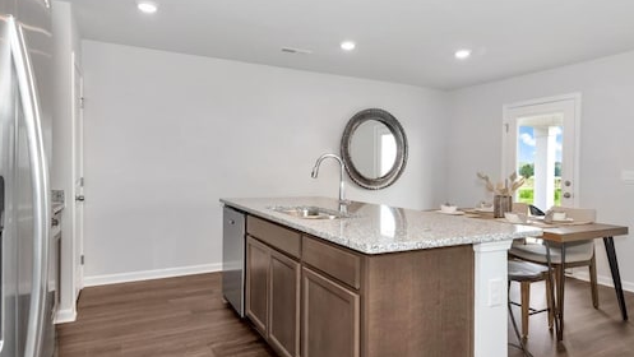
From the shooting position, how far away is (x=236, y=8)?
3097 millimetres

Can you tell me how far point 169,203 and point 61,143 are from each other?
4.69 ft

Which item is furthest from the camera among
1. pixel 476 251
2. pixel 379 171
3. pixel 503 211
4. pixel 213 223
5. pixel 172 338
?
pixel 379 171

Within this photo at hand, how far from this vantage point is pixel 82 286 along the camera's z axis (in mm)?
3678

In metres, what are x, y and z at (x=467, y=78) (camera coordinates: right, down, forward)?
(1.97, -1.31, 5.35)

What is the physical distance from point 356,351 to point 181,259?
3107 millimetres

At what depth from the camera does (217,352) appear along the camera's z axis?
2.49 metres

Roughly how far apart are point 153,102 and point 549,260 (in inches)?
149

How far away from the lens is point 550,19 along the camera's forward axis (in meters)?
3.30

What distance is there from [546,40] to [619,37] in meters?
0.61

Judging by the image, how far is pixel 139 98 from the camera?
4.04 meters

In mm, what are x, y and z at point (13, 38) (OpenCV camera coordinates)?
(-545, -250, 716)

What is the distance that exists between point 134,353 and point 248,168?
8.17 feet

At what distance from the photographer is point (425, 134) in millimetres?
6000

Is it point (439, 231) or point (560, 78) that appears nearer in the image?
point (439, 231)

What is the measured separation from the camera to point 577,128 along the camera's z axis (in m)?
4.52

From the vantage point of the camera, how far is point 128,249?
397 cm

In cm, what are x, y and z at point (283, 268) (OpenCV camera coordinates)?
(-19, 51, 225)

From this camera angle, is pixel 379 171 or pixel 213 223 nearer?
pixel 213 223

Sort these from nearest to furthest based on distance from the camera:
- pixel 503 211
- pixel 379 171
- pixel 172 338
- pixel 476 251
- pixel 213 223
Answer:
pixel 476 251, pixel 172 338, pixel 503 211, pixel 213 223, pixel 379 171

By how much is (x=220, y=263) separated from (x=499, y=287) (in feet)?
10.8

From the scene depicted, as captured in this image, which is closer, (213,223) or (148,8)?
(148,8)

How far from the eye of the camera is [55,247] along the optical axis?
93.4 inches
